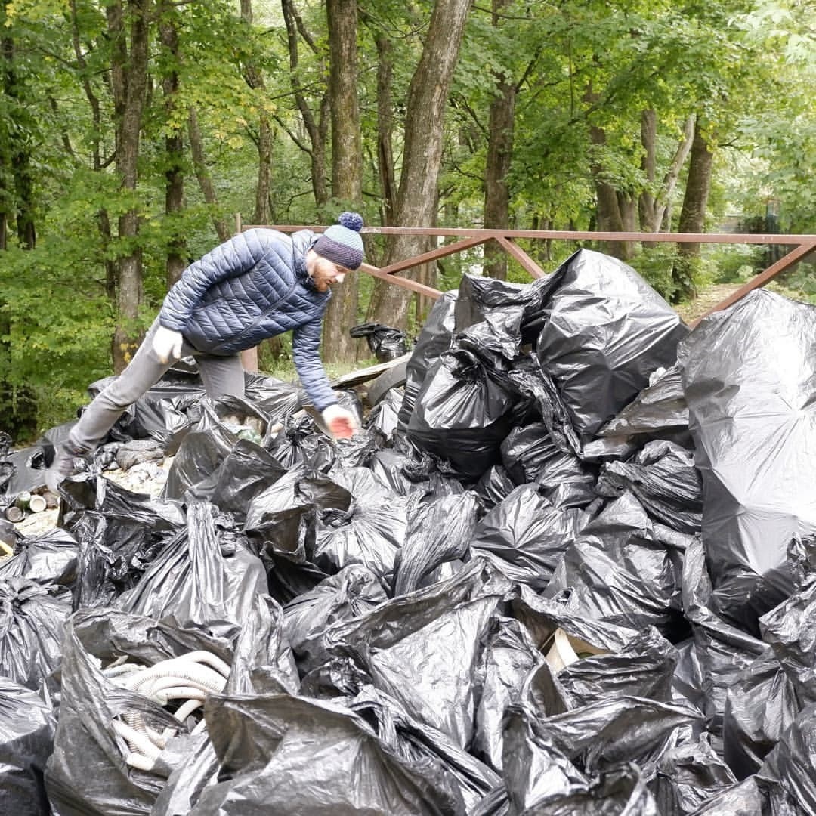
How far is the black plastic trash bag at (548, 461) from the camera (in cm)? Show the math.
Opposite edges: (530, 423), (591, 484)
True size: about 33.3 cm
Size in the image = sqrt((591 - 530)^2 + (484 - 423)^2) = 86 px
Focal length: about 820 px
Depth = focal length * true size / size in the image = 820 * 33.3 / 86 = 317.5 cm
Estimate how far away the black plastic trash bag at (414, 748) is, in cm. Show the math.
Opposite edges: (360, 688), (486, 797)
True size: about 31.8 cm
Size in the image = sqrt((486 - 360)^2 + (797 - 688)^2) = 167 px
Depth = focal length * true size / size in the image = 820 * 31.8 / 167 = 156.1 cm
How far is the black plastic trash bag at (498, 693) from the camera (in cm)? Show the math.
Opposite edges: (522, 624), (478, 757)
True size: about 32.3 cm
Size in the image = sqrt((522 - 478)^2 + (757 - 624)^2) = 140 px
Depth = focal length * true size / size in the image = 820 * 32.3 / 140 = 189.2 cm
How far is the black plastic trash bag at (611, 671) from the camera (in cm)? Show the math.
Opposite edges: (528, 683), (675, 668)
True size: about 32.8 cm
Size in the image = sqrt((675 - 528)^2 + (683 - 668)^2) = 148 px
Depth = focal length * true size / size in the image = 820 * 32.8 / 148 = 181.7 cm
